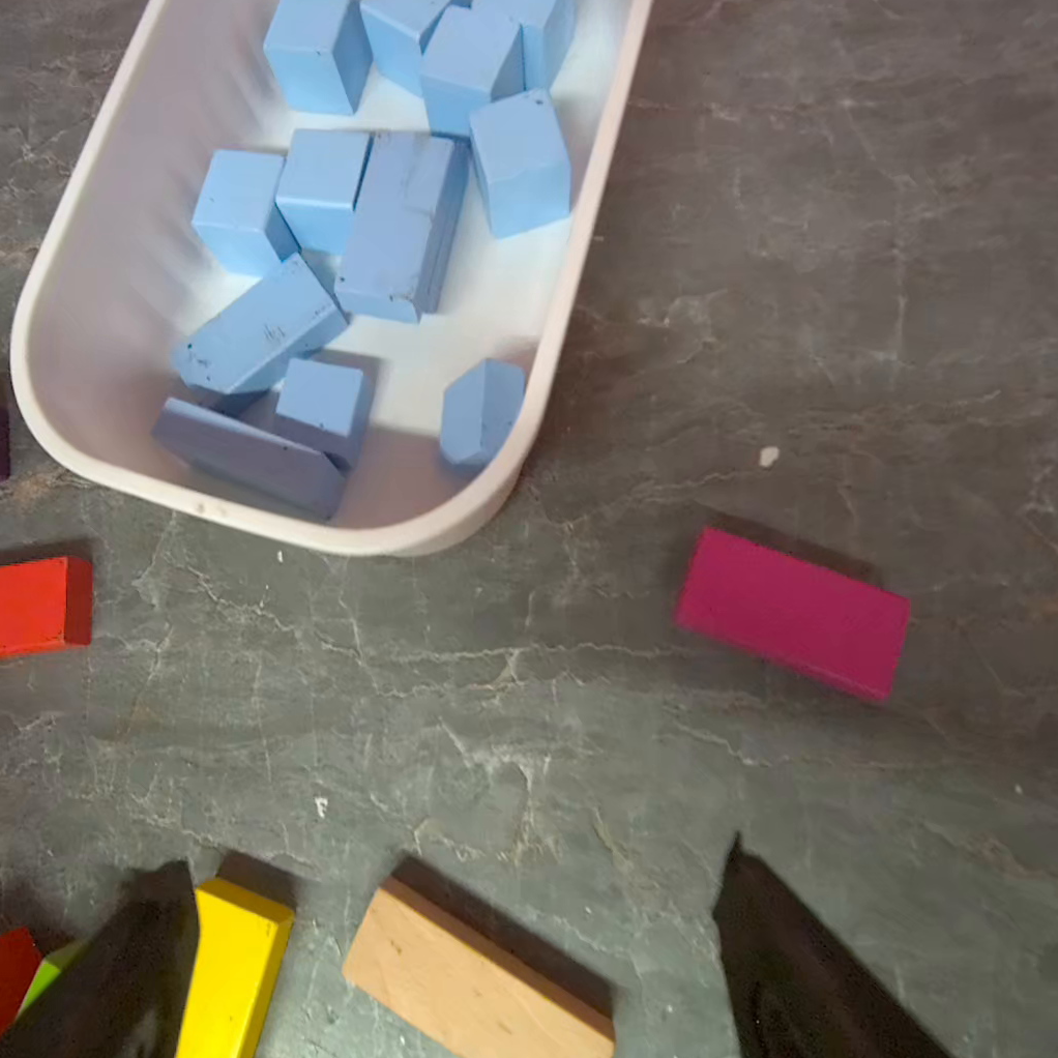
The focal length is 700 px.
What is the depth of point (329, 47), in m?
0.262
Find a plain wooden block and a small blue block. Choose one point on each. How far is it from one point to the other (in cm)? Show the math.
Plain wooden block: pixel (458, 988), depth ≈ 19.5 cm
Small blue block: pixel (320, 52), depth ≈ 26.3 cm
Offset in the image plane ≈ 29.1 cm
Depth offset = 26.3 − 19.5 = 6.8 cm
Total distance = √(offset in the image plane² + depth offset²) = √(29.1² + 6.8²) = 29.9 cm
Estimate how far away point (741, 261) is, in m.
0.251
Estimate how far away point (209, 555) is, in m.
0.255
